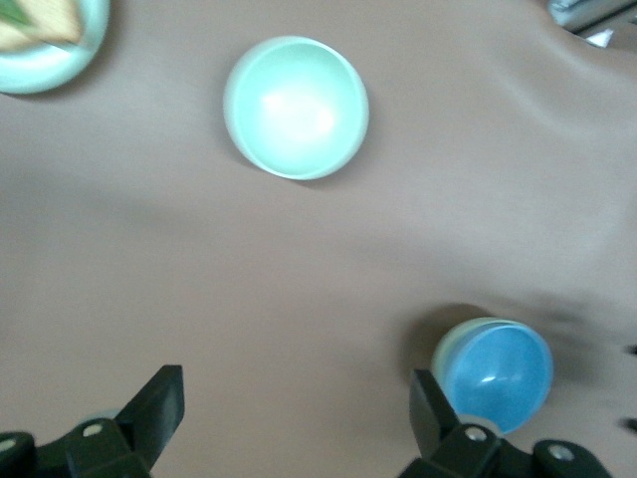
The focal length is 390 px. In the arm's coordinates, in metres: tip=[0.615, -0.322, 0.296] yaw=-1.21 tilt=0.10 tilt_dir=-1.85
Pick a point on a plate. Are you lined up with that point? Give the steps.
Plate: at (38, 69)
Spot straight below the gripper: (292, 258)
Gap right in the image ≈ -0.252 m
Gap up in the image ≈ 0.207 m
Image right, in the arm's axes = (cos(yaw), sin(yaw)) = (cos(-1.21), sin(-1.21)) = (0.353, -0.936)
Image up, in the arm's axes = (-sin(yaw), cos(yaw)) = (0.936, 0.353)
Move = gap right × image right + gap up × image up = -0.252 × (0.353, -0.936) + 0.207 × (0.936, 0.353) = (0.105, 0.309) m
Target = tip + move = (0.615, -0.322) + (0.105, 0.309) = (0.720, -0.013) m
Length of the move = √(0.105² + 0.309²) = 0.326 m
Lined up (within 0.02 m)? 0.326 ≥ 0.02, so no
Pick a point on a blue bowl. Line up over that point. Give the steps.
Blue bowl: at (492, 367)
Spot straight below the gripper: (292, 258)
Gap right in the image ≈ 0.241 m
Gap up in the image ≈ -0.140 m
Image right, in the arm's axes = (cos(yaw), sin(yaw)) = (cos(-1.21), sin(-1.21)) = (0.353, -0.936)
Image up, in the arm's axes = (-sin(yaw), cos(yaw)) = (0.936, 0.353)
Move = gap right × image right + gap up × image up = 0.241 × (0.353, -0.936) + (-0.140) × (0.936, 0.353) = (-0.046, -0.275) m
Target = tip + move = (0.615, -0.322) + (-0.046, -0.275) = (0.569, -0.597) m
Length of the move = √((-0.046)² + (-0.275)²) = 0.279 m
Already lined up (within 0.02 m)? 0.279 ≥ 0.02, so no
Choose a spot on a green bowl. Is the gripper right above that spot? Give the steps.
Green bowl: at (295, 99)
Spot straight below the gripper: (292, 258)
Gap right in the image ≈ 0.009 m
Gap up in the image ≈ 0.178 m
Image right, in the arm's axes = (cos(yaw), sin(yaw)) = (cos(-1.21), sin(-1.21)) = (0.353, -0.936)
Image up, in the arm's axes = (-sin(yaw), cos(yaw)) = (0.936, 0.353)
Move = gap right × image right + gap up × image up = 0.009 × (0.353, -0.936) + 0.178 × (0.936, 0.353) = (0.170, 0.054) m
Target = tip + move = (0.615, -0.322) + (0.170, 0.054) = (0.785, -0.268) m
Length of the move = √(0.170² + 0.054²) = 0.178 m
Lined up (within 0.02 m)? 0.178 ≥ 0.02, so no
